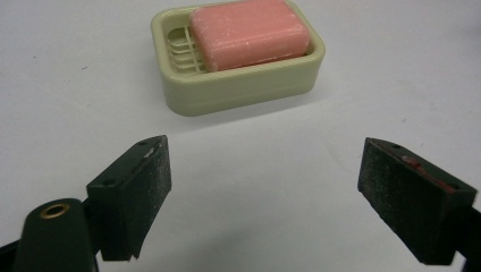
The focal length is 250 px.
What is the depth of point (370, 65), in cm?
22.4
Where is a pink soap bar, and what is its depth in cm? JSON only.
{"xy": [250, 32], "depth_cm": 16.6}
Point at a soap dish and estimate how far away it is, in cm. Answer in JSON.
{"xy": [202, 92], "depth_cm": 16.5}
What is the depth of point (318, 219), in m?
0.148
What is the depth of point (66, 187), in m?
0.148
